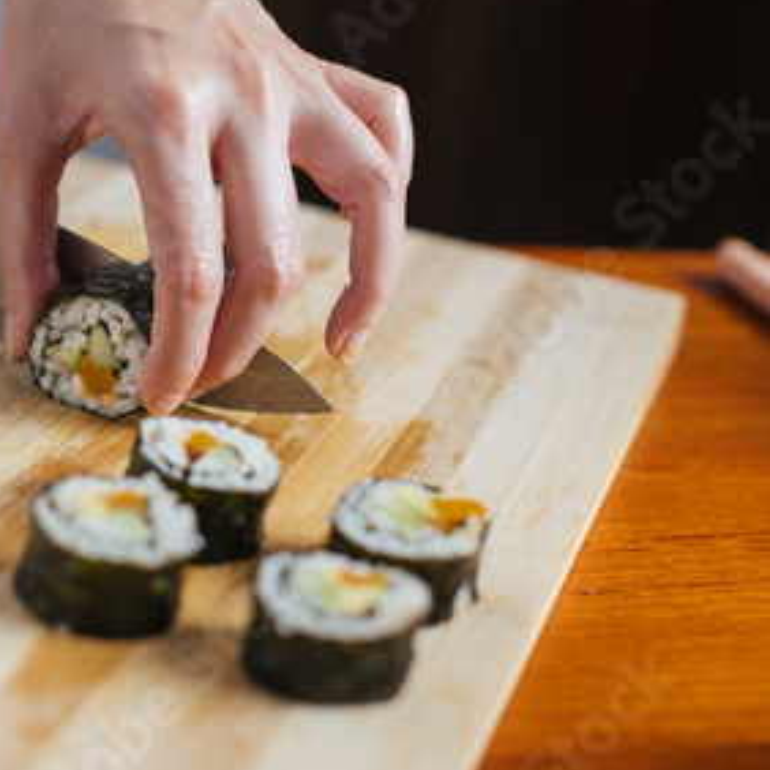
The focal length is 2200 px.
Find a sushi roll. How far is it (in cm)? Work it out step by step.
Position in the image: (331, 626)
Endpoints: (247, 634), (421, 623)
Size in the image = √((421 - 247)² + (634 - 623)²) = 174 px
Physical size ≈ 3.7 cm
Depth = focal length × physical size / size in the image = 2200 × 3.7 / 174 = 46.8 cm
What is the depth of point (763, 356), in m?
0.67
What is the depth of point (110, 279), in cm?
56.0
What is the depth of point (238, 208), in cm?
51.9
